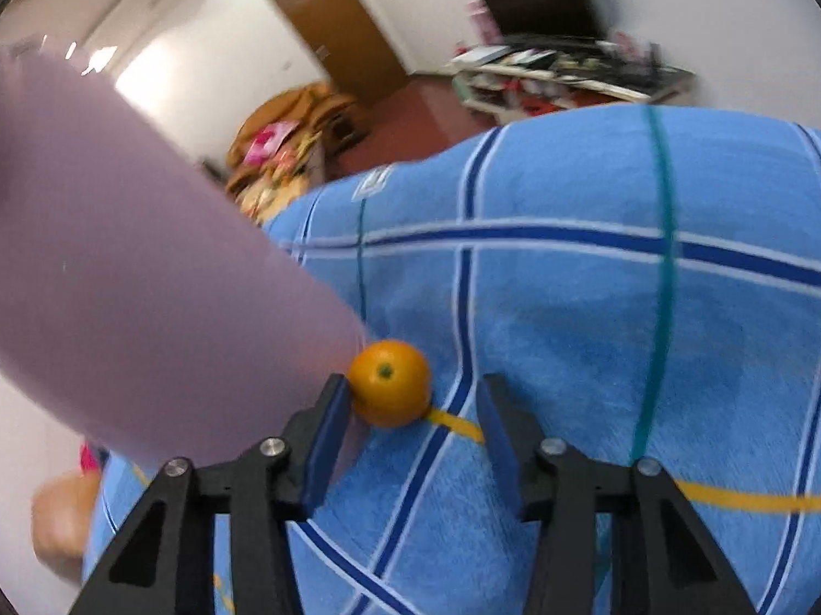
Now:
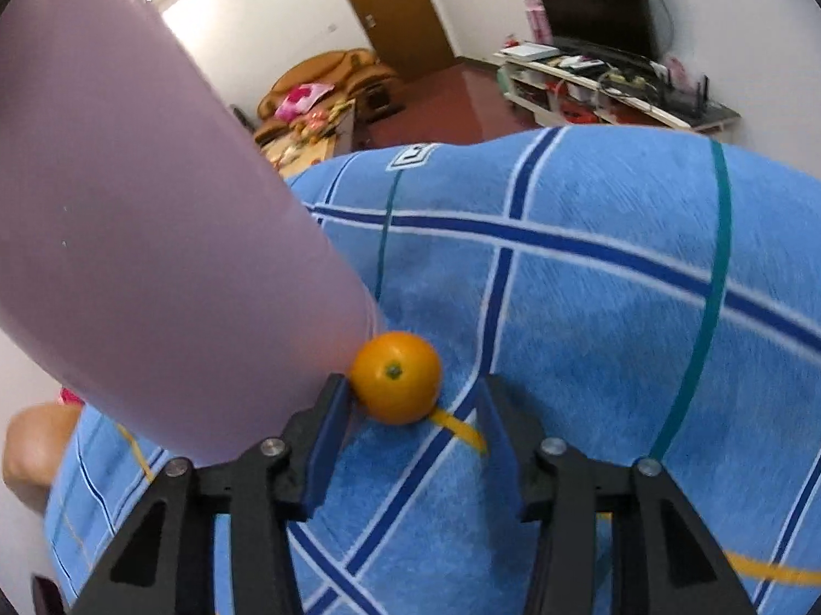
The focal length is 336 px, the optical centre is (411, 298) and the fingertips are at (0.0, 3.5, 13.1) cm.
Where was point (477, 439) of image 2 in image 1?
[472, 430]
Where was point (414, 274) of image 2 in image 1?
[392, 290]
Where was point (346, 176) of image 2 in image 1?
[319, 209]
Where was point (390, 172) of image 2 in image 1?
[355, 201]
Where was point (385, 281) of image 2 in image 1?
[368, 302]
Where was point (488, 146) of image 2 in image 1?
[440, 157]
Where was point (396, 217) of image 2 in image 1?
[367, 242]
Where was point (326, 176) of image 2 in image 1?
[301, 213]
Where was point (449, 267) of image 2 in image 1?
[420, 277]
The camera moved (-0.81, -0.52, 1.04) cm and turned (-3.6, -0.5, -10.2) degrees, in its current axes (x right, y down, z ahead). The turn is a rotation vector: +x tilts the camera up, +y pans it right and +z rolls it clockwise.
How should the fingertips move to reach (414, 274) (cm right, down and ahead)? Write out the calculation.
Match in image 1: (392, 290)
Lens distortion: small
Corrected for the turn = (392, 290) rotated by (3.6, 0.5, 10.2) degrees = (398, 266)
Disparity in x = 398 - 414 = -16 px
Pixels from centre = 398 - 411 = -13 px
Depth = (focal length * move right - pixels from centre * move ahead) / disparity = (336 * (-0.81) - (-13) * 1.04) / (-16) = (-272.16 - (-13.52)) / (-16) = -258.64 / (-16) = 16.2 cm
Right of the camera = (x - centre x) * depth / focal length = (414 - 411) * 16.2 / 336 = 0.1 cm
Down from the camera = (y - centre y) * depth / focal length = (274 - 298) * 16.2 / 336 = -1.2 cm
Offset = (right, down, depth) - fingertips = (0.1, -1.2, 16.2) - (0.0, 3.5, 13.1) = (0.1, -4.7, 3.1) cm
Is that point where the fingertips would close? no
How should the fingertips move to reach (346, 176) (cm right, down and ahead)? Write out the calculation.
Match in image 1: (319, 209)
Lens distortion: small
Corrected for the turn = (319, 209) rotated by (3.6, 0.5, 10.2) degrees = (340, 171)
Disparity in x = 340 - 346 = -6 px, too small to triangulate
Depth ≈ 21.9 cm
Right of the camera ≈ -4.5 cm
Down from the camera ≈ -8.5 cm
Offset = (right, down, depth) - fingertips = (-4.5, -8.5, 21.9) - (0.0, 3.5, 13.1) = (-4.5, -12.0, 8.8) cm
Is that point where the fingertips would close? no
